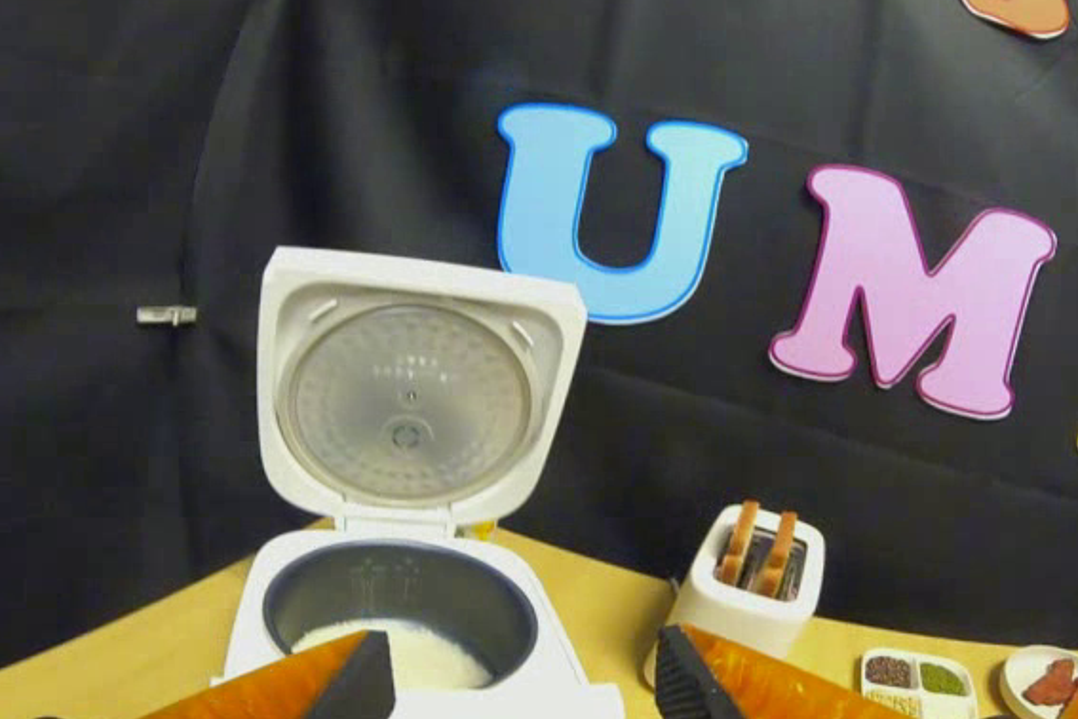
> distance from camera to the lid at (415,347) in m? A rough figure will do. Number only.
0.43
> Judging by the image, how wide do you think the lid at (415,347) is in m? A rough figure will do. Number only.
0.23
